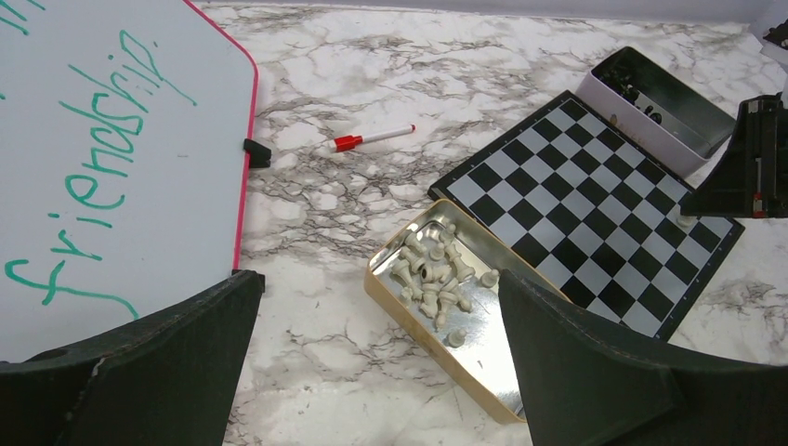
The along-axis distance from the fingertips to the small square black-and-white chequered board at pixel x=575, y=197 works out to 24.9 centimeters.
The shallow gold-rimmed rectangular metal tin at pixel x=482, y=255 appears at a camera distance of 42.6 centimeters.
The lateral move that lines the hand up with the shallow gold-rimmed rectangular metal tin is 9.9 centimeters right.
